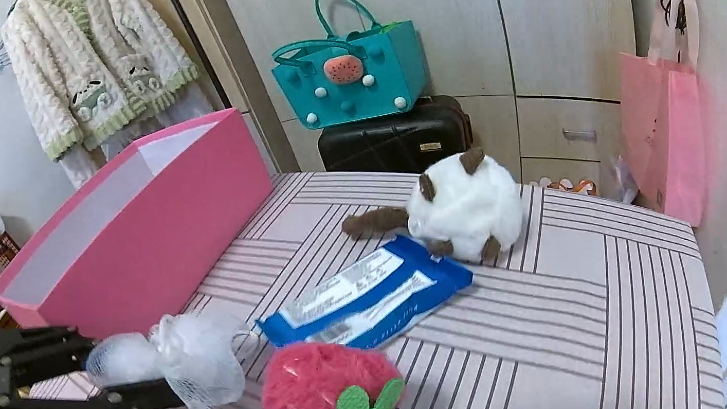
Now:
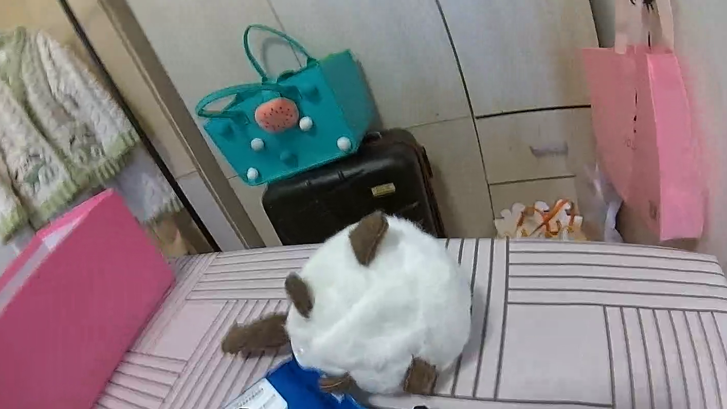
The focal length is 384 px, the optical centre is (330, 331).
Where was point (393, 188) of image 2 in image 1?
[439, 146]
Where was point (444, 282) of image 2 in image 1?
[512, 193]
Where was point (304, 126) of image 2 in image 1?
[366, 82]
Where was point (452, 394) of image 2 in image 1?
[507, 268]
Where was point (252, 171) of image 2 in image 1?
[312, 115]
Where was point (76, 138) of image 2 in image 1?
[136, 69]
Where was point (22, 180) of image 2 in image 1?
[81, 104]
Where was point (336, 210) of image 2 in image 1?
[386, 159]
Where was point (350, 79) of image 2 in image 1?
[410, 47]
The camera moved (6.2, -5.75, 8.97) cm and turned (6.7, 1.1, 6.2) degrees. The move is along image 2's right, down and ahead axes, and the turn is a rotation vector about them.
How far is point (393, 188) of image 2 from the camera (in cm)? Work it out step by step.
In image 1: (439, 146)
Lens distortion: too large to triangulate
Depth: about 72.9 cm
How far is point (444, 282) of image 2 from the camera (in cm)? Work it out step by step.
In image 1: (512, 193)
Lens distortion: too large to triangulate
Depth: about 14.5 cm
